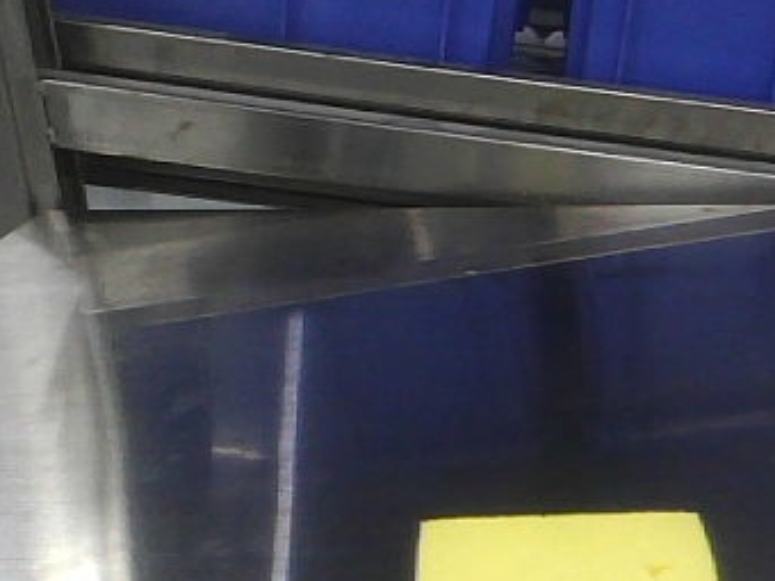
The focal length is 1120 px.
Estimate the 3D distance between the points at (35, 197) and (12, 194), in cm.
1.3
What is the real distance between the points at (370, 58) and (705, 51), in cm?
20.9
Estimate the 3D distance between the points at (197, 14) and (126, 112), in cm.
9.7
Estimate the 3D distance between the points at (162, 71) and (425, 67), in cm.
15.9
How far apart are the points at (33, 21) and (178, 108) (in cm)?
10.4
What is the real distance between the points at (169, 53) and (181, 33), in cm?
3.5
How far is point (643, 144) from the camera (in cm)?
69.7
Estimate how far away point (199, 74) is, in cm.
68.4
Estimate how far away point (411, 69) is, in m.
0.692
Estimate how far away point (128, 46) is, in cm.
67.6
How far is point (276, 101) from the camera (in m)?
0.693
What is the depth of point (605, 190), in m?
0.667
